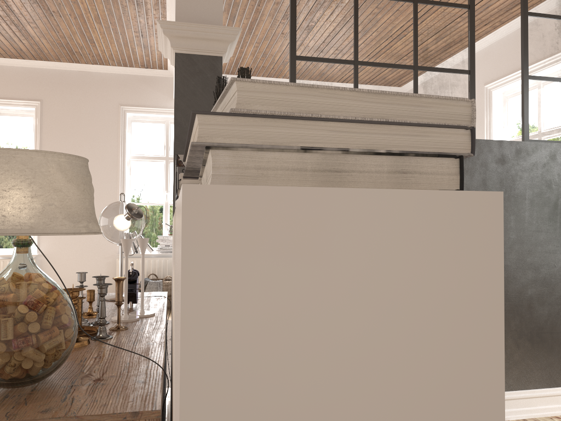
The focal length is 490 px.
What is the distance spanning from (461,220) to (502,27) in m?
5.43

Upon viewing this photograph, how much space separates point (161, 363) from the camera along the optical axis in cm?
106

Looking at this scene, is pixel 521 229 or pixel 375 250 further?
pixel 521 229

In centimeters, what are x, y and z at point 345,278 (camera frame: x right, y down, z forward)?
(4, 5, 32)

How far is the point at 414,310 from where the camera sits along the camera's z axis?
0.33 m

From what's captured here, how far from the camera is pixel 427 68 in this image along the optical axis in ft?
8.94

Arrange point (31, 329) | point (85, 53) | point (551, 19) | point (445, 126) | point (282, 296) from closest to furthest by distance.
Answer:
point (282, 296)
point (445, 126)
point (31, 329)
point (551, 19)
point (85, 53)

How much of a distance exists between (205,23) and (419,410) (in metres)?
2.33

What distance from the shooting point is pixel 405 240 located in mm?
333

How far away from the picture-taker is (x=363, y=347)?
1.06ft

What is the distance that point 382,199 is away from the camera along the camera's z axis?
0.33 m

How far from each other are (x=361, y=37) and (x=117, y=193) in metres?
4.53

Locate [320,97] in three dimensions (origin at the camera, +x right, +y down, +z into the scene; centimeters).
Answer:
(3, -8, 34)

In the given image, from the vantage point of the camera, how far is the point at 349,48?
2632mm

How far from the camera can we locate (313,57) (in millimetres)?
2581

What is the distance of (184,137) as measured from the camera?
2.33 m

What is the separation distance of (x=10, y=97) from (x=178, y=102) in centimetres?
482

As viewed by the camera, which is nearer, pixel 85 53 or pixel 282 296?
pixel 282 296

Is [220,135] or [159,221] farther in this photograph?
[159,221]

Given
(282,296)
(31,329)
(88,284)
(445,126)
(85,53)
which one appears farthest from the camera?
(88,284)

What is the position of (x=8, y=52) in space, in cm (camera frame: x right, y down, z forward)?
(-326, -189, 582)

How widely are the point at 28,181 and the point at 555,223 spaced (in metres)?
2.78

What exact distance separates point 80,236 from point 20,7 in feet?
9.07
